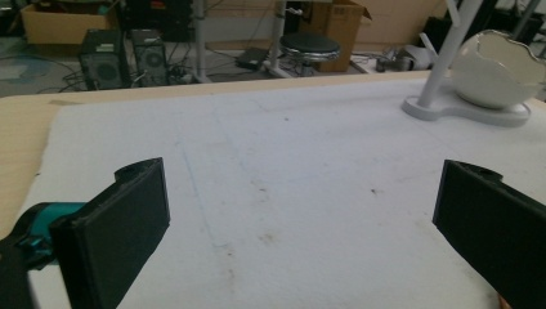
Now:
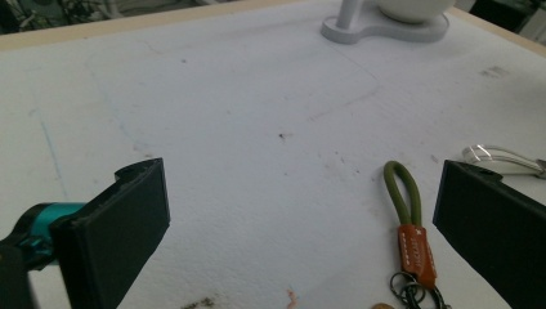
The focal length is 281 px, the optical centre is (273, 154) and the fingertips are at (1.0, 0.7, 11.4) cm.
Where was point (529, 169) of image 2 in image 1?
out of view
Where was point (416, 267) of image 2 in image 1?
out of view
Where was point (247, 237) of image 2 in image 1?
[349, 272]
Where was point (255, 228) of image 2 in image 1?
[355, 266]
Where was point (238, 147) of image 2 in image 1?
[336, 195]
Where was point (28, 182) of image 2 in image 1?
[175, 194]
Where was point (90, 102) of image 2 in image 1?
[217, 142]
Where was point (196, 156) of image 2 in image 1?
[301, 196]
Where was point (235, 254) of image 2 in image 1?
[338, 284]
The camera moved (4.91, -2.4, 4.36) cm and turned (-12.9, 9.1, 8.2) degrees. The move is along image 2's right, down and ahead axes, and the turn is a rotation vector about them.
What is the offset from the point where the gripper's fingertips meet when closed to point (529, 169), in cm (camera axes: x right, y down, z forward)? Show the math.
In image 1: out of view, so can't triangulate
Depth ≈ 25.5 cm
Right of the camera ≈ 23.6 cm
Down from the camera ≈ 1.4 cm
Offset = (right, down, depth) − fingertips = (23.6, 1.4, 25.5) − (1.0, 0.7, 11.4) = (22.6, 0.7, 14.1) cm
If I closed now, would that point be between the fingertips? no
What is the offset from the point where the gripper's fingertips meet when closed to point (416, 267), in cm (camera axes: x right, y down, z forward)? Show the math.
In image 1: out of view, so can't triangulate
Depth ≈ 17.7 cm
Right of the camera = (x − centre x) × depth ÷ focal length = (416 − 273) × 17.7 ÷ 281 = 9.0 cm
Down from the camera = (y − centre y) × depth ÷ focal length = (267 − 154) × 17.7 ÷ 281 = 7.1 cm
Offset = (right, down, depth) − fingertips = (9.0, 7.1, 17.7) − (1.0, 0.7, 11.4) = (8.0, 6.4, 6.3) cm
If I closed now, would that point be between the fingertips? no
